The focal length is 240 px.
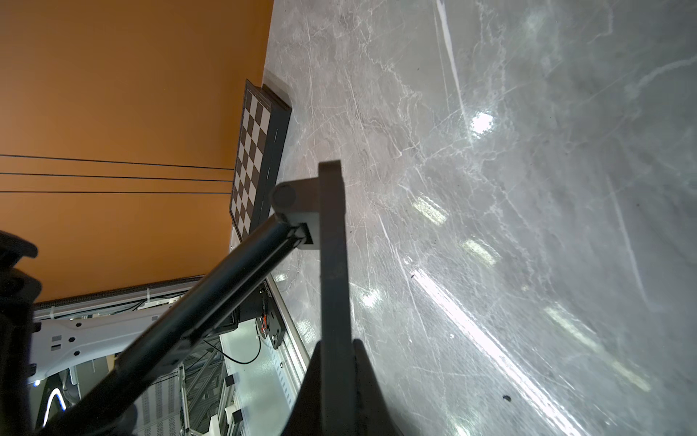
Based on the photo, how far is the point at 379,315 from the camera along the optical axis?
0.928 feet

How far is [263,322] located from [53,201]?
20.21 inches

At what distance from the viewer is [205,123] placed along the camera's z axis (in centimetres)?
58.6

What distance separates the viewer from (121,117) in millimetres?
507

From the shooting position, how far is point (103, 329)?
0.363m

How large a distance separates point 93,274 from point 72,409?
79.1cm

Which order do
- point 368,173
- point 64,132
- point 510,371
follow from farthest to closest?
point 64,132, point 368,173, point 510,371

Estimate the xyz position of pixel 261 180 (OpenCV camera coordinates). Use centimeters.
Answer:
(-15.5, -5.9, 47.9)

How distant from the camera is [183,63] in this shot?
1.665 ft

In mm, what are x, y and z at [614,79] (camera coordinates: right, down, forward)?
(153, -69, 136)

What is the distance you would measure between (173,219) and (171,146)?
200mm

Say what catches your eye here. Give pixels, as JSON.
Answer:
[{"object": "hinge", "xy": [290, 199]}]

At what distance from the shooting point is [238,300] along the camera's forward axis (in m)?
0.120

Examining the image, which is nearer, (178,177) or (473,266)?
(473,266)

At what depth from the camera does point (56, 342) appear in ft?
1.070

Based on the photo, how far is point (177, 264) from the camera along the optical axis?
0.754 m

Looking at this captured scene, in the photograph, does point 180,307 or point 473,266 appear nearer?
point 180,307

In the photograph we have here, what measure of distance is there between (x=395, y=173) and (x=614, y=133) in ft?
0.509
